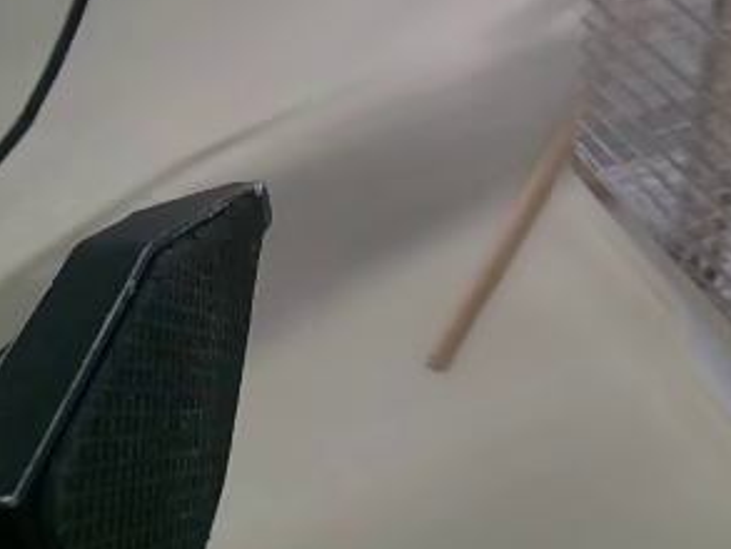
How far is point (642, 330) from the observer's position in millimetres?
316

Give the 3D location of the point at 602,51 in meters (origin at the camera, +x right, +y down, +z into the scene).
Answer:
(0.077, -0.072, 0.310)

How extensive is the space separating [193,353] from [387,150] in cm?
31.2

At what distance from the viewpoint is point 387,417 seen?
300 mm

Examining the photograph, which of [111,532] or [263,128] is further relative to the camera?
[263,128]

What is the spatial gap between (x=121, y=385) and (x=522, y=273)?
27.7 cm

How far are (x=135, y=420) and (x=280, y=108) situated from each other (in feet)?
1.15

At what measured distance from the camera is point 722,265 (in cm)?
30.5

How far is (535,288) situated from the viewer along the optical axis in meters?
0.33

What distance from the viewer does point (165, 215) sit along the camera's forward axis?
0.09 metres

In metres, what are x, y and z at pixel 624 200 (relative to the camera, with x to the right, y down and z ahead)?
(0.091, -0.026, 0.340)

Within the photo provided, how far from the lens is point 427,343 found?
31.9 cm

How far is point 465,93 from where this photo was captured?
0.41 m

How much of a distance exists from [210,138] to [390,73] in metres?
0.08

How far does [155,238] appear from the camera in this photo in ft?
0.26

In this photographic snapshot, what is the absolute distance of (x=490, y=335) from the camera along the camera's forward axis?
12.57 inches

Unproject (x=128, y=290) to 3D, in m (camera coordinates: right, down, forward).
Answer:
(-0.017, 0.001, 0.073)

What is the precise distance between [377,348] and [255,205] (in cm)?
22.0

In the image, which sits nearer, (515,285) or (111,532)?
(111,532)
